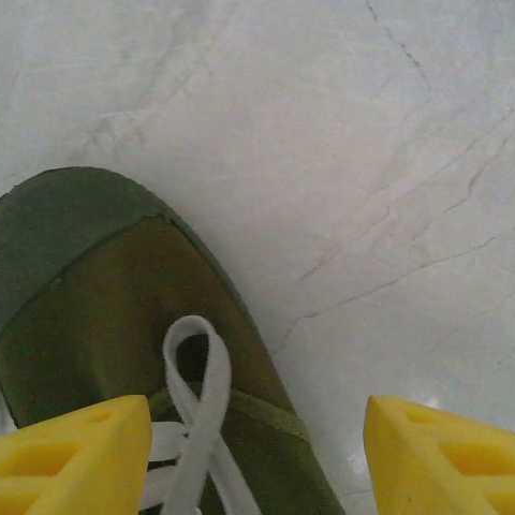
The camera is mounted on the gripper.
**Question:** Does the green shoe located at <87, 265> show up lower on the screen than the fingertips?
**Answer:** no

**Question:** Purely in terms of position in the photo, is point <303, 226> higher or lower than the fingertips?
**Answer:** higher

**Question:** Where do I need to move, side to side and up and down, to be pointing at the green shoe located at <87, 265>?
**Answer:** 5.9 cm to the left; 0.5 cm up

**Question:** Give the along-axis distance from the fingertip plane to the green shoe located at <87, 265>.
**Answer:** 6.4 cm

